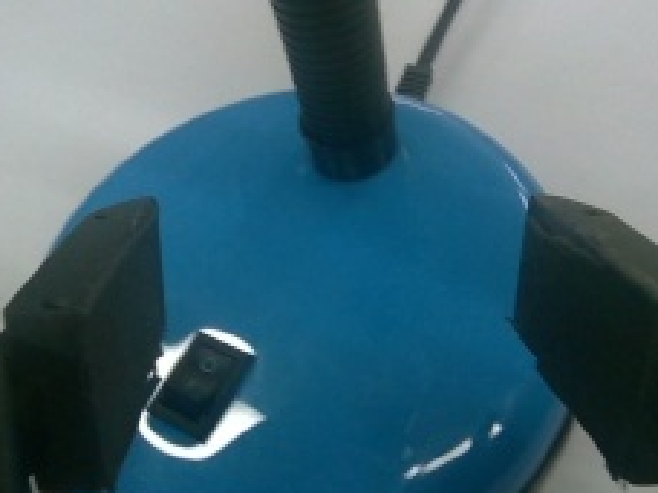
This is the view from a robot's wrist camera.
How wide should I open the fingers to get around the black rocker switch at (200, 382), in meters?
0.014

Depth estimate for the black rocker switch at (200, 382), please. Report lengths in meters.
0.133

